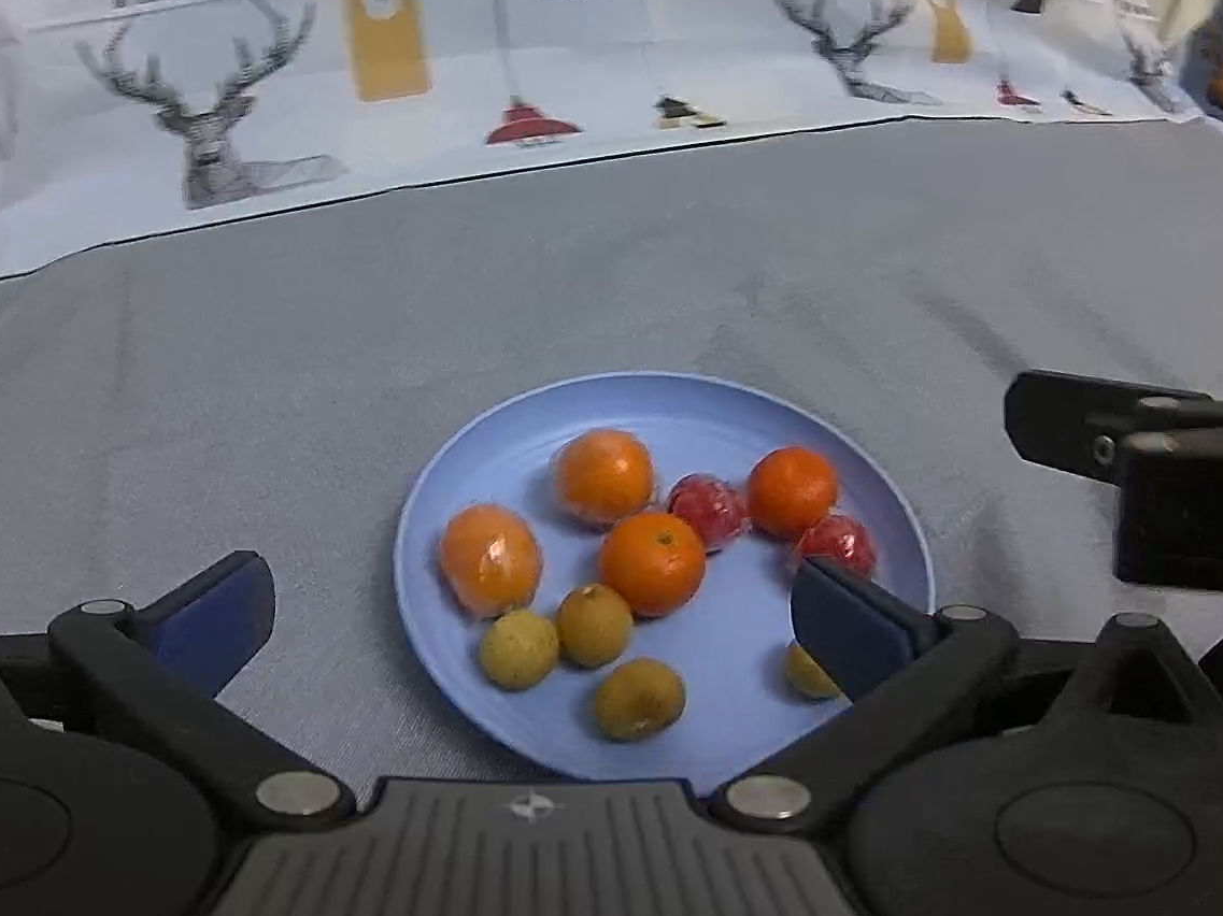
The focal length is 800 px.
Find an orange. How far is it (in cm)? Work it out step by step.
Pixel: (654, 559)
Opposite edges: (616, 525), (691, 597)
Size in the image = √((691 − 616)² + (597 − 525)²) = 104 px
Actual size ≈ 3.8 cm
Depth = focal length × actual size / size in the image = 800 × 3.8 / 104 = 29.2 cm
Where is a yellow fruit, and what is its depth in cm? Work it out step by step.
Pixel: (594, 623)
Opposite edges: (582, 587), (607, 663)
Size in the image = √((607 − 582)² + (663 − 587)²) = 80 px
Actual size ≈ 2.8 cm
Depth = focal length × actual size / size in the image = 800 × 2.8 / 80 = 28.0 cm
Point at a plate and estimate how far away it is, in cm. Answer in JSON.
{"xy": [725, 642], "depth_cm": 27.9}
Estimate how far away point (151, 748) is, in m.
0.068
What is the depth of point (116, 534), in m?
0.312
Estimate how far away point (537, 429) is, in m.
0.354
